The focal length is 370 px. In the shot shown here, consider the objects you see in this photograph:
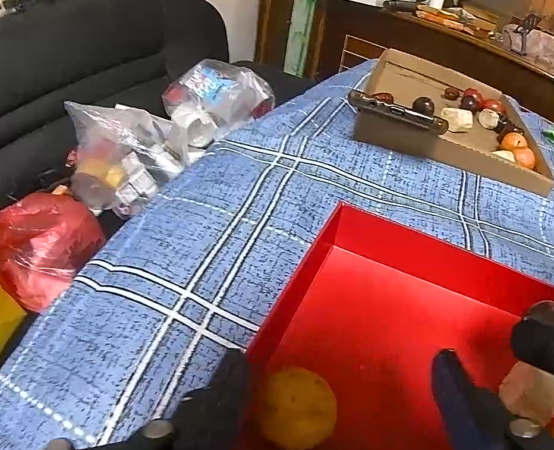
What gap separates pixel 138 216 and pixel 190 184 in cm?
5.0

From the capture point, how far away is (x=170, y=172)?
2.256 ft

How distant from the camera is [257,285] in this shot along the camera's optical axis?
193mm

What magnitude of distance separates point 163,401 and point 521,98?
36.26 inches

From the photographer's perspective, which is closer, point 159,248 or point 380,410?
point 380,410

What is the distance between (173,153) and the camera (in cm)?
71.7

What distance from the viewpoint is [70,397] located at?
0.419 ft

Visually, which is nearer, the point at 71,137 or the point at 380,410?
the point at 380,410

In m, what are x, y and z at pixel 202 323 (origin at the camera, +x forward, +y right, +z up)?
(0.169, -0.037, -0.046)

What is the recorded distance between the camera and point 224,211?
9.23 inches

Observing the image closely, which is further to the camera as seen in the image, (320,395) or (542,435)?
(320,395)

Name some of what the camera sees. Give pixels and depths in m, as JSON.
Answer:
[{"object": "yellow fruit", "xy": [298, 409], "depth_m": 0.121}]

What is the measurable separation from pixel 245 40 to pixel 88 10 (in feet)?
2.532

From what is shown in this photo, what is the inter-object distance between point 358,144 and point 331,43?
918mm

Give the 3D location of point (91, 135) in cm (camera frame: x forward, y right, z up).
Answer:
(68.5, -39.6, 19.1)

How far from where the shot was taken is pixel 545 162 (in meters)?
0.304

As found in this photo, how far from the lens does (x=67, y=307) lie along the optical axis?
0.168 m

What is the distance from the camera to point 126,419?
12.7 centimetres
